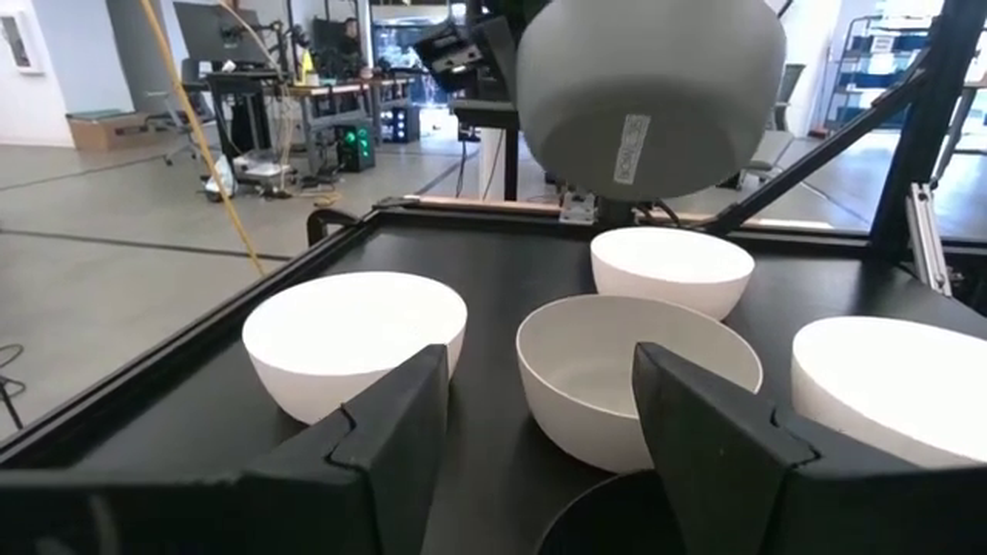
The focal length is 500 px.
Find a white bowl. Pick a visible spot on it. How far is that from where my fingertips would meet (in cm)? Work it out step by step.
Where the fingertips would meet: at (543, 369), depth ≈ 11.0 cm
White bowl: at (336, 330), depth ≈ 42.6 cm
Ahead = object depth − fingertip depth = 42.6 − 11.0 = 31.6 cm
Right of the fingertips ≈ -14.7 cm
Down from the fingertips ≈ 2.2 cm
Distance = √(ahead² + right² + down²) = √(31.6² + (-14.7)² + 2.2²) = 34.9 cm
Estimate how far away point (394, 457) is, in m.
0.067
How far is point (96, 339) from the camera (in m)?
2.031
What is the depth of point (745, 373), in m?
0.321
